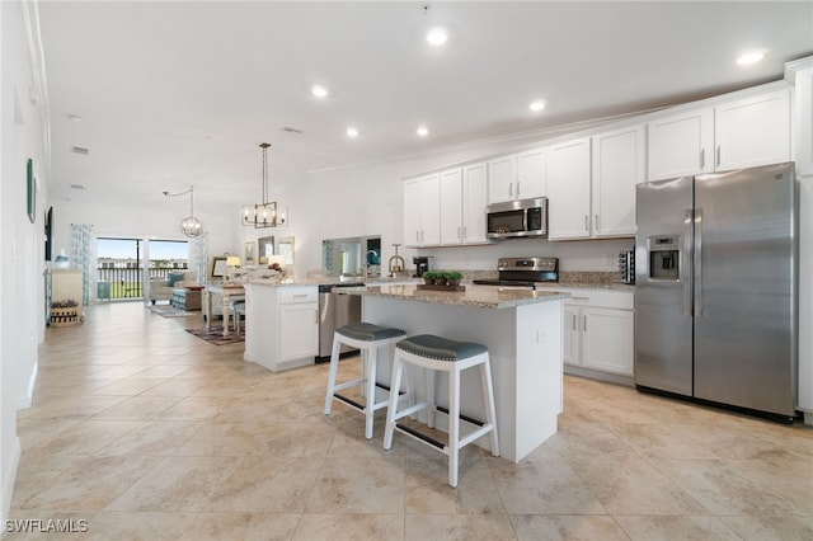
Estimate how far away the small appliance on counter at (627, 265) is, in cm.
326.4
